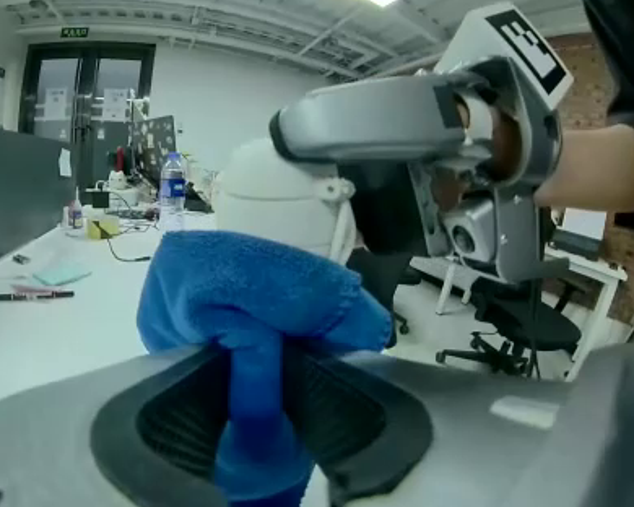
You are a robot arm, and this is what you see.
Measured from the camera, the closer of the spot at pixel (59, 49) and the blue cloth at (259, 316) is the blue cloth at (259, 316).
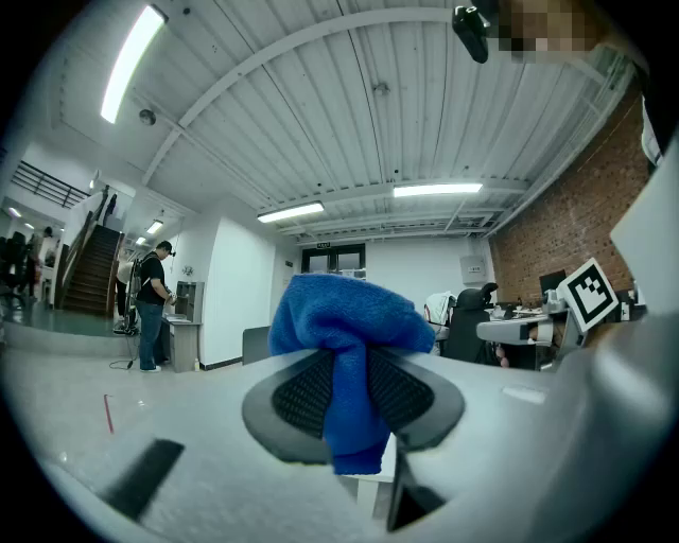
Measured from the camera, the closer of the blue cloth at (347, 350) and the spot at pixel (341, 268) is the blue cloth at (347, 350).
